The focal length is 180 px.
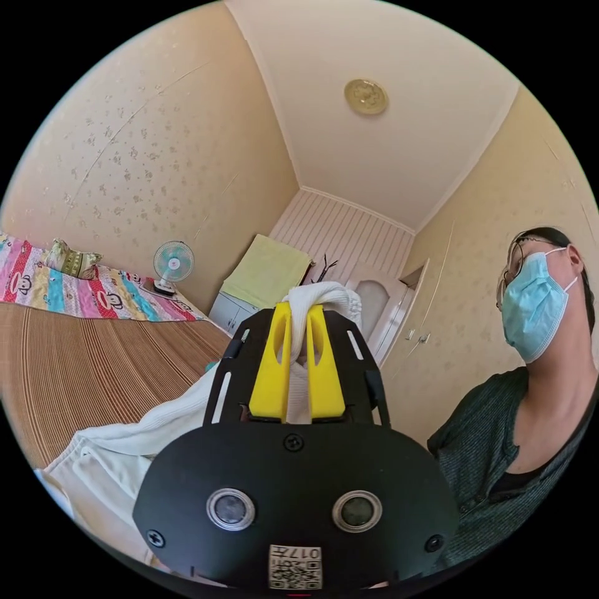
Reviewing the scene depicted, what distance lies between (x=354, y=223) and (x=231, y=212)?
2.141 metres

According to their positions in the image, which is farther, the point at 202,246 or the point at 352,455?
the point at 202,246

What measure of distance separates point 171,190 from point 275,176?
1824 mm

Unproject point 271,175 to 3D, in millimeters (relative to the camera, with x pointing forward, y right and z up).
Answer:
(2444, -528, 2151)

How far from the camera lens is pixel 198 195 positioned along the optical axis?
5.325 ft

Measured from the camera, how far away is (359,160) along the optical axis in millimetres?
1965

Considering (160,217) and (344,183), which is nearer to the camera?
(160,217)

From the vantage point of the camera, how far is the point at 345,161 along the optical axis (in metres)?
2.118

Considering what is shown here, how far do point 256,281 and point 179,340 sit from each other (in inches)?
71.80

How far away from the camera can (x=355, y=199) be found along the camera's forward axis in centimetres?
291.0

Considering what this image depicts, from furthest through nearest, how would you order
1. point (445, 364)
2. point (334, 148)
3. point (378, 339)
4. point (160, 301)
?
point (378, 339), point (334, 148), point (160, 301), point (445, 364)

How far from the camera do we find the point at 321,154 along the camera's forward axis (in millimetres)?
2178

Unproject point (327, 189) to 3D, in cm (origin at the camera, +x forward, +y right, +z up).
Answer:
(302.4, 48.0, 226.4)

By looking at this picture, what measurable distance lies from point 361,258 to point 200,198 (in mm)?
2624

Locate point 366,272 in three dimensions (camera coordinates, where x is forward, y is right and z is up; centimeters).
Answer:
(290.6, 108.9, 55.5)

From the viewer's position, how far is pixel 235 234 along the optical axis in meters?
2.510

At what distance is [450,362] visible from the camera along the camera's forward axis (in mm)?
844

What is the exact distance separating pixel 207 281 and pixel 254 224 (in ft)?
4.076

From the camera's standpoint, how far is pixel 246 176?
2.053 meters

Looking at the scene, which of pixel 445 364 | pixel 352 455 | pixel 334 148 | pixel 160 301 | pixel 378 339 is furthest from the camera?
pixel 378 339

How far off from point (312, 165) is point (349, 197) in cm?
93.0

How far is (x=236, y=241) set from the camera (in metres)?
2.600

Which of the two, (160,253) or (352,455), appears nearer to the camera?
(352,455)
